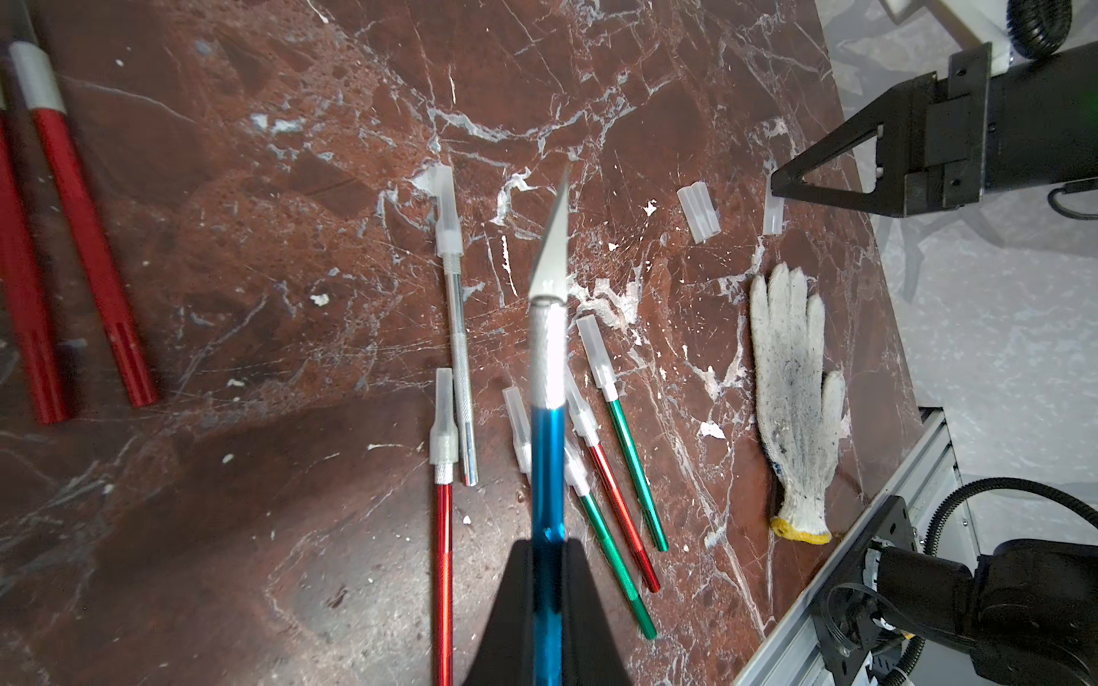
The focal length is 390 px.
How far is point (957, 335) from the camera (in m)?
0.506
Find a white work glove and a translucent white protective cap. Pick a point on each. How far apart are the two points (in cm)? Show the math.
White work glove: pixel (798, 418), depth ~ 33.4 cm
Translucent white protective cap: pixel (589, 324), depth ~ 22.6 cm
Offset in the image plane ~ 20.7 cm
Depth offset = 33.4 - 22.6 = 10.8 cm
Total distance = sqrt(offset in the image plane**2 + depth offset**2) = sqrt(20.7**2 + 10.8**2) = 23.3 cm
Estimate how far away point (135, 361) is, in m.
0.128
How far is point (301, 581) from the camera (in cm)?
14.8
